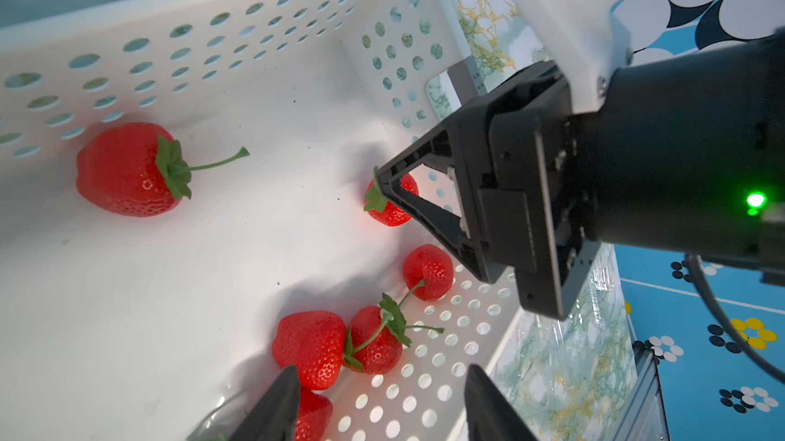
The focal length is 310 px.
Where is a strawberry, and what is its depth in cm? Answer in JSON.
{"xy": [132, 169], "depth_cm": 13.0}
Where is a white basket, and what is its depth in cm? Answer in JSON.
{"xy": [102, 322], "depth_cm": 14.2}
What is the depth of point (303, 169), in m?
0.20
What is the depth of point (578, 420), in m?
0.40
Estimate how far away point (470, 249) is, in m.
0.13
